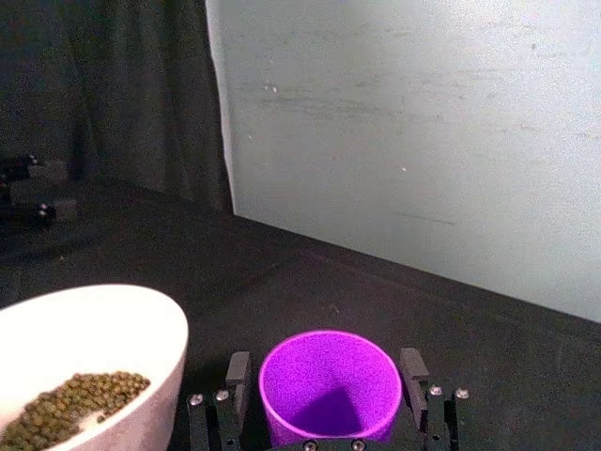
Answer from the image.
Input: How far away from the viewer does pixel column 519, row 364 sit?
(1) 287 millimetres (2) 198 millimetres
Output: (1)
Input: How far away from the viewer does pixel column 536, row 157 sit?
(1) 566 millimetres (2) 886 millimetres (3) 2176 millimetres (4) 1389 millimetres
Output: (1)
Input: How far away from the viewer does pixel column 458, row 59 sit?
(1) 1186 millimetres (2) 590 millimetres (3) 2385 millimetres
Output: (2)
Input: How far away from the viewer does pixel column 548, row 413 sit?
(1) 248 millimetres (2) 531 millimetres
Output: (1)
